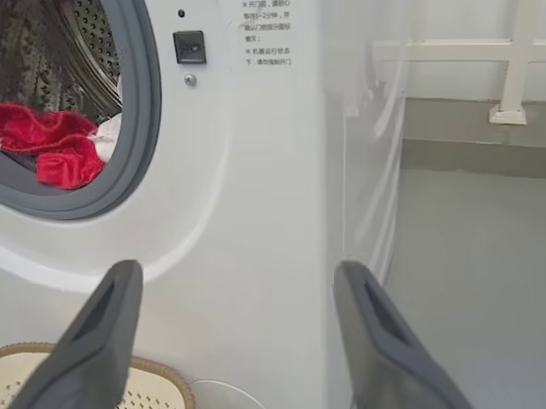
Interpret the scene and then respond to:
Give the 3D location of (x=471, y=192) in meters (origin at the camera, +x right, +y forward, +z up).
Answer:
(0.358, 0.915, 0.021)

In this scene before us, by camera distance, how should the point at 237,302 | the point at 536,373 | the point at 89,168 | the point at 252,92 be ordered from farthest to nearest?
the point at 536,373
the point at 89,168
the point at 237,302
the point at 252,92

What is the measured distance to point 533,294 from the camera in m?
0.700

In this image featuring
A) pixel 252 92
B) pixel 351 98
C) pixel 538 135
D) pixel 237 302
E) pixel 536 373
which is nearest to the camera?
pixel 252 92

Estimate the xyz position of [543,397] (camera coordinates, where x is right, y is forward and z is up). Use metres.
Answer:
(0.299, 0.564, -0.215)

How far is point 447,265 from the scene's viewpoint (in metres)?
0.757

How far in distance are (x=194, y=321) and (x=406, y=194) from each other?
596mm

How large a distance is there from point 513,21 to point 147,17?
81.6 centimetres

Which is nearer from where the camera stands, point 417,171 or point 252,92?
point 252,92

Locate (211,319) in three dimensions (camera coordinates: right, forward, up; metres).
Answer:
(-0.052, 0.410, -0.099)

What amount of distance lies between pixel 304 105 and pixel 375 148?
182 millimetres

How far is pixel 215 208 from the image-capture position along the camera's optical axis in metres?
0.345

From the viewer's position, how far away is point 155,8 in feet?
0.978

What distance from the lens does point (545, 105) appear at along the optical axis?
3.407 ft

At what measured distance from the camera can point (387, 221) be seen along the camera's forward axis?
61.5 cm

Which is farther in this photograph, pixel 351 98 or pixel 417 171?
pixel 417 171

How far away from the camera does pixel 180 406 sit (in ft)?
1.488

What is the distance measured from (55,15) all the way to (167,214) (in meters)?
0.422

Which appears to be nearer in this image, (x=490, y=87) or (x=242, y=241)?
(x=242, y=241)

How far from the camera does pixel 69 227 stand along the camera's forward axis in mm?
447

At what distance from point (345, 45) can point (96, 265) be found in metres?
0.313

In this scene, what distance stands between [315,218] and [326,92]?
3.26 inches

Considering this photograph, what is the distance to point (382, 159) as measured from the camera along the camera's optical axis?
0.503 m
